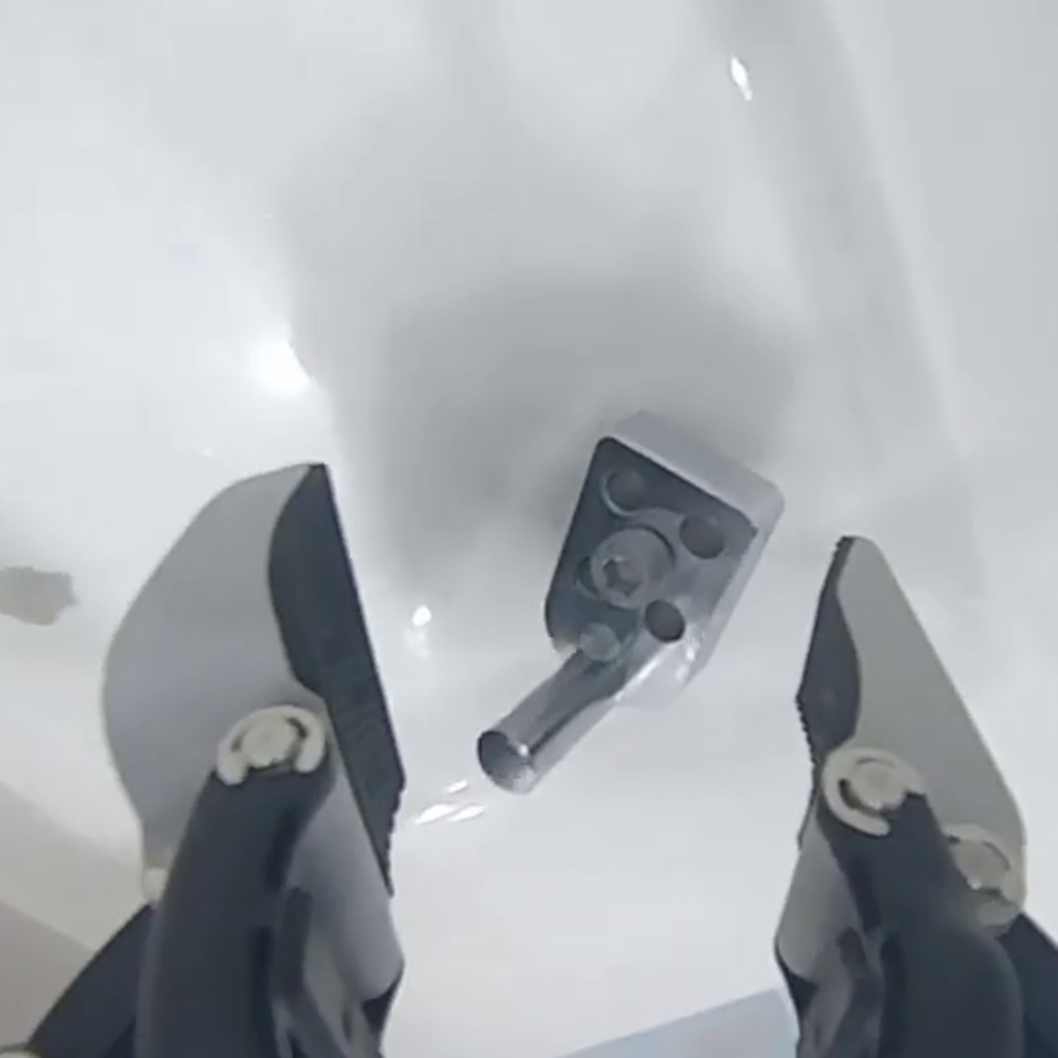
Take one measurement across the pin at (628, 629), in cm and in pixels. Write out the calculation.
Actual size ≈ 2.2 cm
Opposite edges: (548, 594), (703, 662)
Apparent size = sqrt((703 - 548)^2 + (662 - 594)^2) = 169 px
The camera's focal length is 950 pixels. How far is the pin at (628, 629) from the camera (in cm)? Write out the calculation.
Depth = focal length * actual size / apparent size = 950 * 2.2 / 169 = 12.4 cm
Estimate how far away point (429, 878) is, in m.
0.187
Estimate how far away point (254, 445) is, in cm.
12.3
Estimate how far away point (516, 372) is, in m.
0.119
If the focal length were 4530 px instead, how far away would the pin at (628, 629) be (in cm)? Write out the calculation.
Depth = focal length * actual size / apparent size = 4530 * 2.2 / 169 = 59.0 cm
